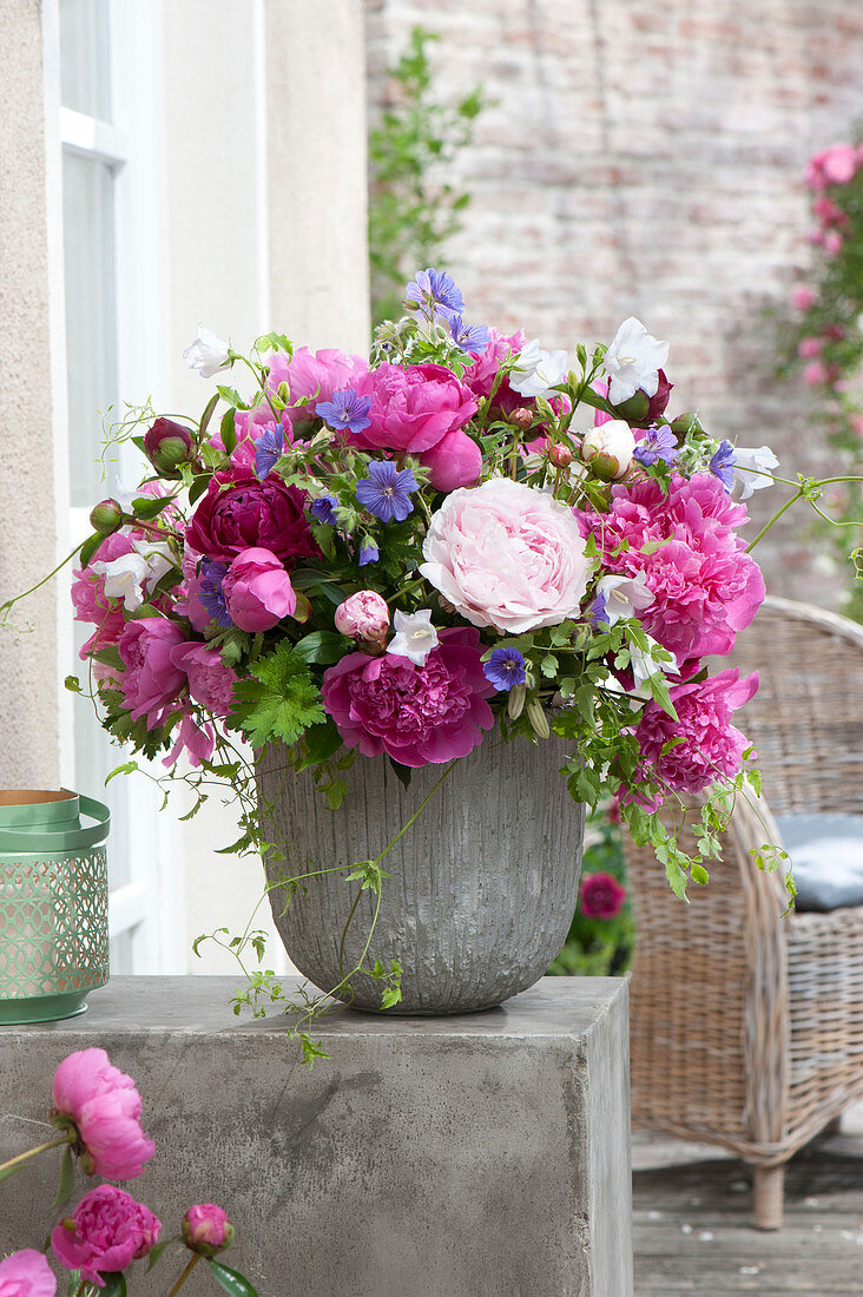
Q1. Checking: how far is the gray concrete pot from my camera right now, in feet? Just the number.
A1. 5.0

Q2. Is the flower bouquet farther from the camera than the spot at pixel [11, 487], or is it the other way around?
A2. spot at pixel [11, 487]

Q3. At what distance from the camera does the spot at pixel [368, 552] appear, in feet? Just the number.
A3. 4.7

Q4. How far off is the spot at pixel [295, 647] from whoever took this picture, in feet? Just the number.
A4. 4.8

